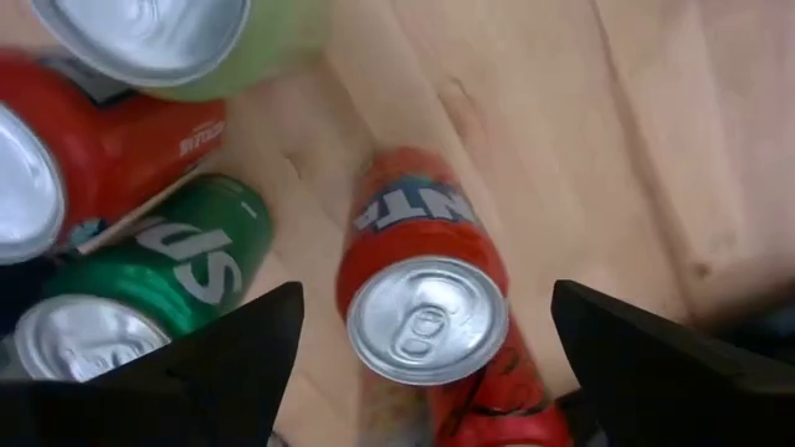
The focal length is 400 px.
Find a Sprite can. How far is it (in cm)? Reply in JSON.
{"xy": [137, 279], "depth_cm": 13.4}
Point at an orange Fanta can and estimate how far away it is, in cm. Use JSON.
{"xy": [426, 298], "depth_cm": 12.3}
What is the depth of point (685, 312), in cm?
28.1
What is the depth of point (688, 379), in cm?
6.3
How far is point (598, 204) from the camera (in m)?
0.245
